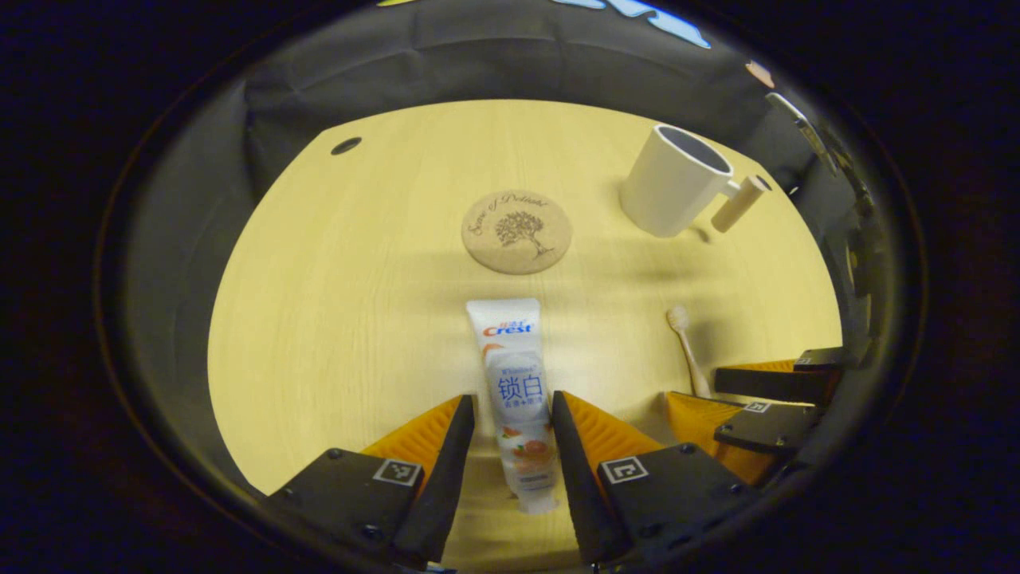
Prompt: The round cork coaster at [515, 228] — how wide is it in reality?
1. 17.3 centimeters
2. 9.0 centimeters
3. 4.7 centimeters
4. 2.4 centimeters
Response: 2. 9.0 centimeters

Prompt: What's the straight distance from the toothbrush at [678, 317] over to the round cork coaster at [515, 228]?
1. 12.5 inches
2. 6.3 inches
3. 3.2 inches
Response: 2. 6.3 inches

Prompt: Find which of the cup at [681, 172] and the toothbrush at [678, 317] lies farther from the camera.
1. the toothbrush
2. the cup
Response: 1. the toothbrush

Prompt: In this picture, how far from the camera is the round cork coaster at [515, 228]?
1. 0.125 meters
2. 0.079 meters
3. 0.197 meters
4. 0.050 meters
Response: 3. 0.197 meters

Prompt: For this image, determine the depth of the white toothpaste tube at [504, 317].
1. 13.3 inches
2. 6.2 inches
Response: 2. 6.2 inches

